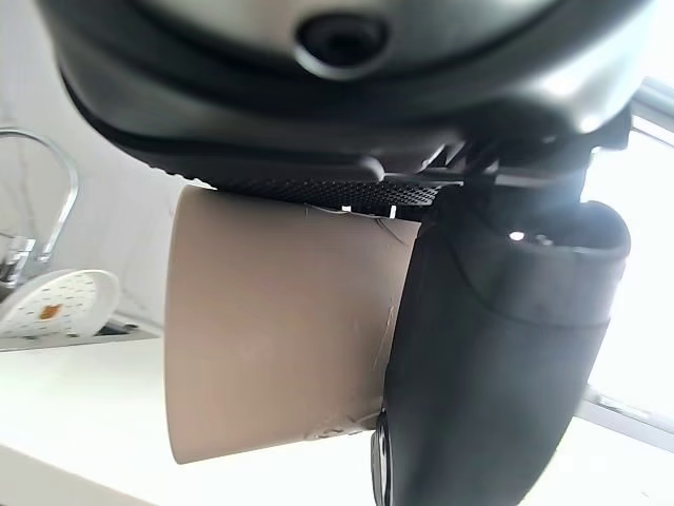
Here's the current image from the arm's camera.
What is the distance between the camera and the point at [187, 279] in mm? Tell me briefly. 87 millimetres.
How far from the camera would you say the point at [405, 166] is in mm? Tell me briefly. I'd say 66 millimetres.
Does the point at [320, 208] or the point at [507, 160] sit farther from the camera? Tell me briefly. That's the point at [320, 208].
Taking 100 millimetres as the threshold, is the point at [400, 172] beyond it from the camera? No
Could you estimate how far the point at [457, 287] is from the camera in mm? Tell me briefly. I'd estimate 68 millimetres.
What is the distance between the point at [405, 166] and the point at [320, 208], measured point to point in mm? Tell me briefly. Around 41 millimetres.
Let me know whether the point at [474, 224] is farther from the camera than 30 millimetres. Yes
